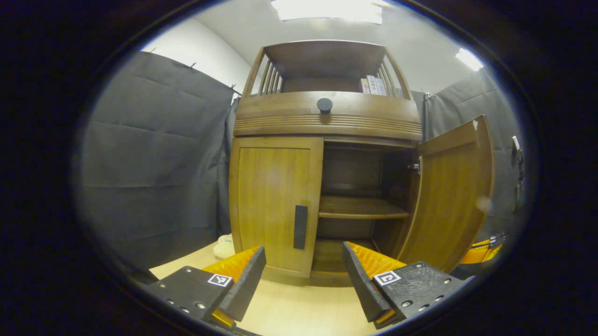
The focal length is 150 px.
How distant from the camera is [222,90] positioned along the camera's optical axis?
1.25 m

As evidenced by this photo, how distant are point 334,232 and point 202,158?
1214 millimetres

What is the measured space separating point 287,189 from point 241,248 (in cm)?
32.8

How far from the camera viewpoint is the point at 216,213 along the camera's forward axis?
3.843 ft

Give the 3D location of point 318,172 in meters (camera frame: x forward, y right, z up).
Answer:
(0.397, 0.051, -0.006)

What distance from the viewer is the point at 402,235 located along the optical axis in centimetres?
36.8

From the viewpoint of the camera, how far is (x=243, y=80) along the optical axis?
1778 millimetres

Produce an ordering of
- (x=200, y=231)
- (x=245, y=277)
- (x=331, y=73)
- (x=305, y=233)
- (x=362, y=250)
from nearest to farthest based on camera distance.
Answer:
(x=245, y=277)
(x=362, y=250)
(x=305, y=233)
(x=331, y=73)
(x=200, y=231)

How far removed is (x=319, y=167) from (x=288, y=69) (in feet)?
2.42

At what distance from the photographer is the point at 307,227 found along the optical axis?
403mm

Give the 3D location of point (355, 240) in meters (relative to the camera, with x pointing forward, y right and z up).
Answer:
(0.725, 0.320, -0.453)

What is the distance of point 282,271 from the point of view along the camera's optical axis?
42.8cm

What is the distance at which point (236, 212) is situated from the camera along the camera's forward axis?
17.58 inches

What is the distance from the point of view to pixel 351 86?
724 millimetres

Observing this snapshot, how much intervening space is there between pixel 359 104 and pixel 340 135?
13.0 cm

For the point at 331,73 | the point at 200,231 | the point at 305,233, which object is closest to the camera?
the point at 305,233

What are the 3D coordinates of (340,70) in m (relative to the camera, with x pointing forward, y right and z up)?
(0.667, 0.242, 0.670)

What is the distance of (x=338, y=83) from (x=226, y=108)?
1.22 meters

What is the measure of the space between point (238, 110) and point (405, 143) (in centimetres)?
55.7

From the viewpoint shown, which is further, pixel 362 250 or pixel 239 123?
pixel 239 123

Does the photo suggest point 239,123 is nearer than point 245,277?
No

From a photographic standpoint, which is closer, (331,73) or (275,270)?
(275,270)

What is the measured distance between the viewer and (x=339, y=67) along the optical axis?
635 mm
